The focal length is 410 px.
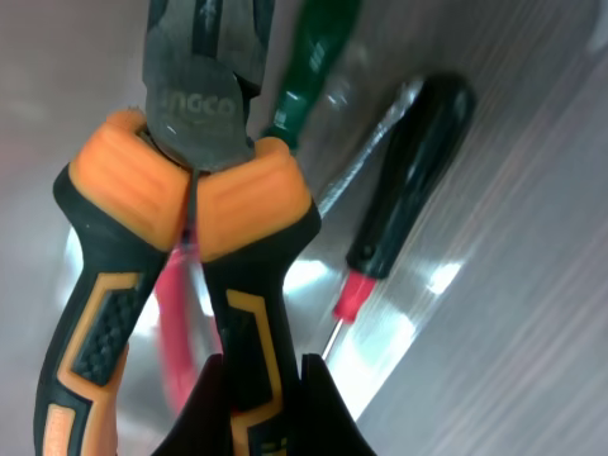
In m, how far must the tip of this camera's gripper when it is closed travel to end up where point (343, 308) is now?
0.09

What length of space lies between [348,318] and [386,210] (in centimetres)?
5.4

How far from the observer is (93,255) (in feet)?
0.22

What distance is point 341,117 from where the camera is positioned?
16.3 centimetres

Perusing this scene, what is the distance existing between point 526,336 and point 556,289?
2.5 cm

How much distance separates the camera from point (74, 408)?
0.07m

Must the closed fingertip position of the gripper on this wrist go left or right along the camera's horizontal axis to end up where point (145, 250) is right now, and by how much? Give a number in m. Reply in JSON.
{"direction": "left", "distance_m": 0.018}

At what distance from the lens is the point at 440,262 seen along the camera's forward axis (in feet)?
0.59

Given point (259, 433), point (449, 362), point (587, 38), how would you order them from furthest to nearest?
point (449, 362) → point (587, 38) → point (259, 433)

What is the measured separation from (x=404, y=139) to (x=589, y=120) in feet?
0.22

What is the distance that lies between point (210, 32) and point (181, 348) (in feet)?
0.52

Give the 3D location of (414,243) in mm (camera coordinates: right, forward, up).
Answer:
(47, 179, -7)

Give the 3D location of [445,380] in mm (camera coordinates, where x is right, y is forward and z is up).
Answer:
(67, 202, -73)

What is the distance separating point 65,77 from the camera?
166 millimetres

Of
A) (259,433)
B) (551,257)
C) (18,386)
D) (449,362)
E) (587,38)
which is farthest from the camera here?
(18,386)

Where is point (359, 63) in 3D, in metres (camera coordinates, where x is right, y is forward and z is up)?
(0.020, 0.156, 0.061)

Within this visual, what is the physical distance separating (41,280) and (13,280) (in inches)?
0.67

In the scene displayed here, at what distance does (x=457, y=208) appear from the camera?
172 mm

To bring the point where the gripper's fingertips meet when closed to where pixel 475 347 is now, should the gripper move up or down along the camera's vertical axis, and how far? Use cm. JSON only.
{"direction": "down", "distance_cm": 2.1}

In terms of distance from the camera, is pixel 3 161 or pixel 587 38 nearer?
pixel 587 38

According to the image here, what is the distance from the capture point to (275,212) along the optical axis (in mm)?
68

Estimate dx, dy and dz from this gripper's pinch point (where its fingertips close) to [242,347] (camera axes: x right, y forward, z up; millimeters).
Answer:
(-2, -24, 13)

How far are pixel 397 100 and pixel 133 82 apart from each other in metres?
0.11

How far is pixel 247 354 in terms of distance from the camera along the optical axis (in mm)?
71

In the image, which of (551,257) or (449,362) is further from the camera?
(449,362)

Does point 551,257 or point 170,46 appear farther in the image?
point 551,257

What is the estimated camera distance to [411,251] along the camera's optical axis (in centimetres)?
18.1
